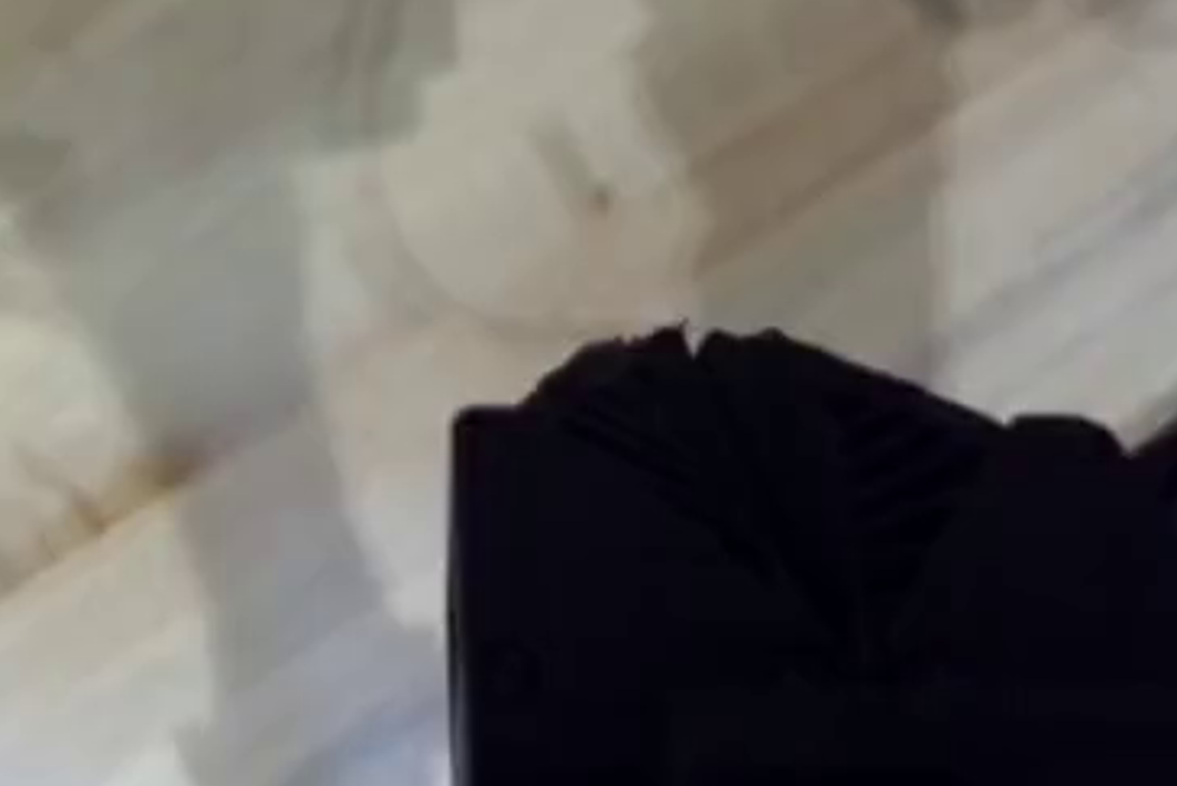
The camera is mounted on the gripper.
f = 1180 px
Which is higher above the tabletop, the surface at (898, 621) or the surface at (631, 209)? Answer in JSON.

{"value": "surface at (898, 621)"}

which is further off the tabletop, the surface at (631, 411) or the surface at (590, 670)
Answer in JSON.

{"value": "surface at (590, 670)"}

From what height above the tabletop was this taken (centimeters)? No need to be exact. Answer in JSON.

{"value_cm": 33}

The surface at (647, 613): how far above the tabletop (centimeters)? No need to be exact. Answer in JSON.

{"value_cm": 26}

